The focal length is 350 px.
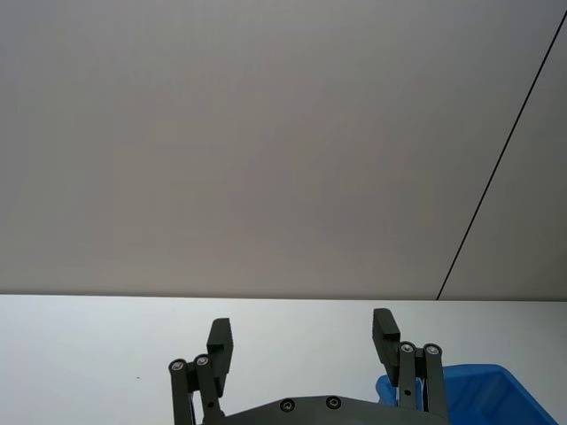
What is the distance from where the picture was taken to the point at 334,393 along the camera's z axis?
1.382ft

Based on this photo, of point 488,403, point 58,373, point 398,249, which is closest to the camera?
point 58,373

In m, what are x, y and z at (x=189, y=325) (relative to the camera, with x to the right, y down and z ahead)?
(-0.126, 0.155, 0.457)

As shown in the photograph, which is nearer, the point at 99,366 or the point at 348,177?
the point at 99,366

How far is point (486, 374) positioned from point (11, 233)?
0.603m

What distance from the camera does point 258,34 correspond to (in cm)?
39.8

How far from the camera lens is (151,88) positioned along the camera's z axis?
1.310 feet

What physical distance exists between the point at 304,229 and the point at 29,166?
35.9cm

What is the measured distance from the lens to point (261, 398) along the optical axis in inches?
15.36

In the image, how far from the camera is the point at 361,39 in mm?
426

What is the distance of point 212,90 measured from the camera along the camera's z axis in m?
0.413

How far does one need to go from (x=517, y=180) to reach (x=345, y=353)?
1.297 ft

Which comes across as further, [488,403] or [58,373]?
[488,403]

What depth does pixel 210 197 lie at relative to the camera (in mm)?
467

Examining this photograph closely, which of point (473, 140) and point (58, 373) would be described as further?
point (473, 140)

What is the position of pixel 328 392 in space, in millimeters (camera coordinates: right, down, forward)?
(52, 225, 422)

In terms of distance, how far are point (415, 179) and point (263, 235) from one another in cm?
24.4

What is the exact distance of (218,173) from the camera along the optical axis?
0.456 meters

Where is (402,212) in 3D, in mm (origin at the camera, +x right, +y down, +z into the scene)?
(184, 7, 546)

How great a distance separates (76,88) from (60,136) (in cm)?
6.1

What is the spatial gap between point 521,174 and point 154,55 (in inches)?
22.46

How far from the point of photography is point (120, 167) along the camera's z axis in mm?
428

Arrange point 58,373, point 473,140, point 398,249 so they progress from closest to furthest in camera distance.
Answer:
1. point 58,373
2. point 473,140
3. point 398,249
